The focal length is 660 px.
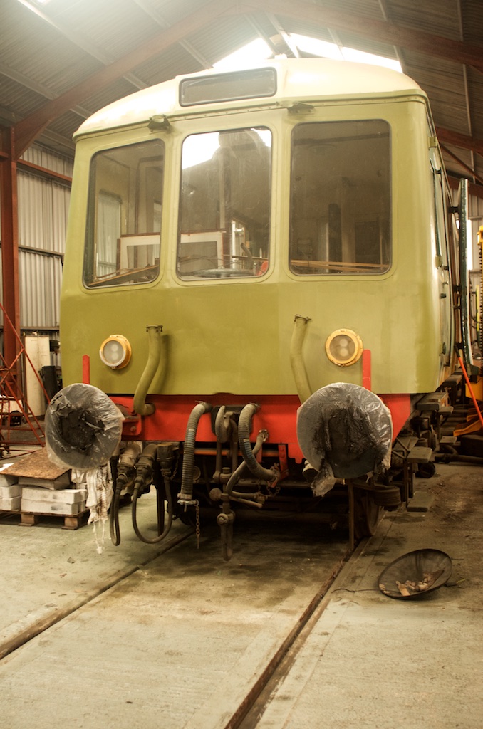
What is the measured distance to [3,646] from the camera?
3.35 metres

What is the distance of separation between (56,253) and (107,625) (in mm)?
14000

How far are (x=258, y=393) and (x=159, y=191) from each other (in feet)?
4.95

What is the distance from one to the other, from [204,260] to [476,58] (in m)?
6.99

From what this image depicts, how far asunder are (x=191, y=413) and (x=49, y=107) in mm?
10716

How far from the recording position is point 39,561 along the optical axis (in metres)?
4.77

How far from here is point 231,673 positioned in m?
3.03

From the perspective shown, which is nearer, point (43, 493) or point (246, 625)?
point (246, 625)

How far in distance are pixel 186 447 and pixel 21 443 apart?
19.4ft

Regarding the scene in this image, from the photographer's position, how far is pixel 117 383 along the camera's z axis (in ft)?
14.4

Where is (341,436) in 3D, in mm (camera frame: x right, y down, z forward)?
(542, 392, 3582)

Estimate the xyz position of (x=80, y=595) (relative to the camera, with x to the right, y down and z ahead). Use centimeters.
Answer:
(-99, 142, 407)

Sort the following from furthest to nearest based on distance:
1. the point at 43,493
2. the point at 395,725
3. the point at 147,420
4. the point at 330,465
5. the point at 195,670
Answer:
the point at 43,493 → the point at 147,420 → the point at 330,465 → the point at 195,670 → the point at 395,725

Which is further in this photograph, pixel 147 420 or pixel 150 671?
pixel 147 420

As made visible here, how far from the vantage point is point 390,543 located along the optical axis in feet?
16.5

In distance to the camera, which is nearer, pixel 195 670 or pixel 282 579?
pixel 195 670

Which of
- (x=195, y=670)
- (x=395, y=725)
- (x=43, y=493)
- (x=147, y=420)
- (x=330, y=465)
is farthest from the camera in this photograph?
(x=43, y=493)

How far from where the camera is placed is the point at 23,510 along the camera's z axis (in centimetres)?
573

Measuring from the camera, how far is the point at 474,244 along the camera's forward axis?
62.6 feet

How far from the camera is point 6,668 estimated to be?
312 cm

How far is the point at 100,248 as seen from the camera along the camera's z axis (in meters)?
4.58

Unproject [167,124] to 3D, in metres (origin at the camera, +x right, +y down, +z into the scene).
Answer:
(-0.48, -1.56, 4.31)

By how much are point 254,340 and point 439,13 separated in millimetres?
7161
